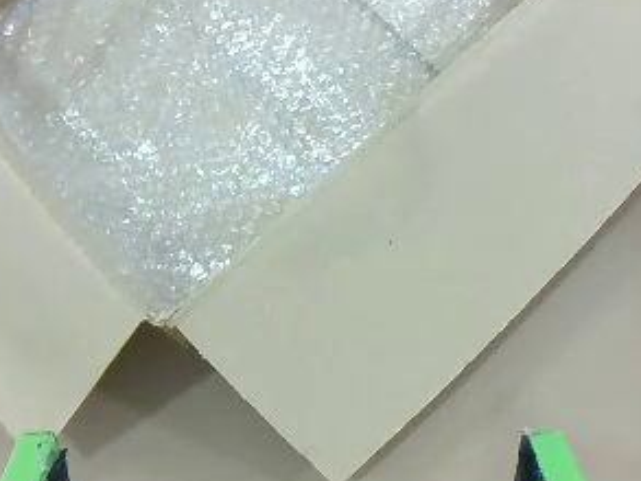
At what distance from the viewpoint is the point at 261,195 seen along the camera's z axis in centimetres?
43.2

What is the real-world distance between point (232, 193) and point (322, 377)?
0.374ft

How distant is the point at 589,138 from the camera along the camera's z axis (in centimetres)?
42.9

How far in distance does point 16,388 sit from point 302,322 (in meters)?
0.145

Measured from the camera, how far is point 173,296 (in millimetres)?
425

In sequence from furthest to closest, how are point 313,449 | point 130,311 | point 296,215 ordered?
point 313,449 > point 296,215 > point 130,311

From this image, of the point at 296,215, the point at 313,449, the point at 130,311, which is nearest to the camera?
the point at 130,311

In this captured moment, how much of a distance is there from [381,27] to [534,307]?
19.2 cm

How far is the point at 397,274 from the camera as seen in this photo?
1.311 feet

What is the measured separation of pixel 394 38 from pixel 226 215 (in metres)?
0.149

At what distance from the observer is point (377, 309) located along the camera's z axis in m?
0.401

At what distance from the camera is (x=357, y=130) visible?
45.0 cm

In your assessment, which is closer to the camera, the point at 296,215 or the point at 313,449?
the point at 296,215

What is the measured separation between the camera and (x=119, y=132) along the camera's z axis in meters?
0.452

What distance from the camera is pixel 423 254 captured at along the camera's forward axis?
0.403 metres

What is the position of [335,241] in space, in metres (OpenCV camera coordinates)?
(0.007, 0.001, 0.380)

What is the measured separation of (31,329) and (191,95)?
7.06 inches

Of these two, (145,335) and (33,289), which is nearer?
(33,289)

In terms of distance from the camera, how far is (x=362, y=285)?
0.394 m

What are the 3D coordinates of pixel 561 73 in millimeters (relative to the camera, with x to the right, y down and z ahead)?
(130, -91, 407)

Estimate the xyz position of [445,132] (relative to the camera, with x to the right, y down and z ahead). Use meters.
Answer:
(0.062, -0.054, 0.386)

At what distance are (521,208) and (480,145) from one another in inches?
1.92
